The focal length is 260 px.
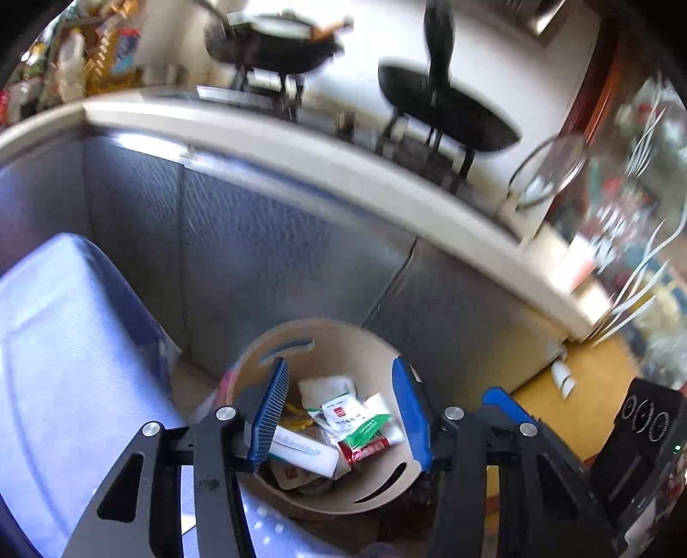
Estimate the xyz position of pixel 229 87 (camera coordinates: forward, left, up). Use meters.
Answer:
(0.450, 0.268, 0.506)

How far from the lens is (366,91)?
0.61 meters

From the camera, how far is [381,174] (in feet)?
0.94

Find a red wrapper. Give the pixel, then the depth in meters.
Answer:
(365, 449), 0.263 meters

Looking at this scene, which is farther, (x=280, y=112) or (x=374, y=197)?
(x=280, y=112)

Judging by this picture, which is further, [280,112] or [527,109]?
[527,109]

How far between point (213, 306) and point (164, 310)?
0.673 feet

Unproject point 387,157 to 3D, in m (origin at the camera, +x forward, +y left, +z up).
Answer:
(0.351, -0.071, 0.206)

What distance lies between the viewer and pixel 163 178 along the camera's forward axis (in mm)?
346

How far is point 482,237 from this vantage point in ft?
0.94

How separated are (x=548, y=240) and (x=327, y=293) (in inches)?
21.22

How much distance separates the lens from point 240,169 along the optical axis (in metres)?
0.32

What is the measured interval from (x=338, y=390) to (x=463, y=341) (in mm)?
226

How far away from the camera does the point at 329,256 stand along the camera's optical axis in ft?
1.23

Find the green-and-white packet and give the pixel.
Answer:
[354,419]

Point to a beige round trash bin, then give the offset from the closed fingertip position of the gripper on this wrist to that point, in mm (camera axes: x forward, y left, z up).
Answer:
[320, 333], offset (183, 23, -10)

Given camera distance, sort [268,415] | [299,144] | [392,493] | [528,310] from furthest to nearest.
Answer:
[528,310], [299,144], [392,493], [268,415]

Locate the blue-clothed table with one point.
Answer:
(65, 365)

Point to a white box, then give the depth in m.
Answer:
(303,451), 0.220 m

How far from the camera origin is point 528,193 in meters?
0.53

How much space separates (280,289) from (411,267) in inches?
8.45

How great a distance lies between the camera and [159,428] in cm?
6.1
